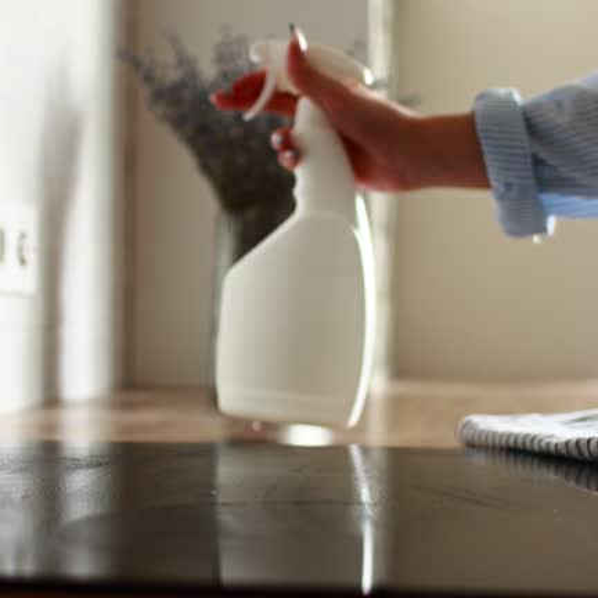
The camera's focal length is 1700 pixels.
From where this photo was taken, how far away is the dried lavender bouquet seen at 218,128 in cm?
roughly 156 centimeters
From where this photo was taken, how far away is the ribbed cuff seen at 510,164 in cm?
roughly 120 centimeters
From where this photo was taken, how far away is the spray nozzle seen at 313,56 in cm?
roughly 121 centimeters
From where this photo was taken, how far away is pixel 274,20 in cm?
roughly 183 centimeters
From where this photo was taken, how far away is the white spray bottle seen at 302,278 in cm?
roughly 117 centimeters
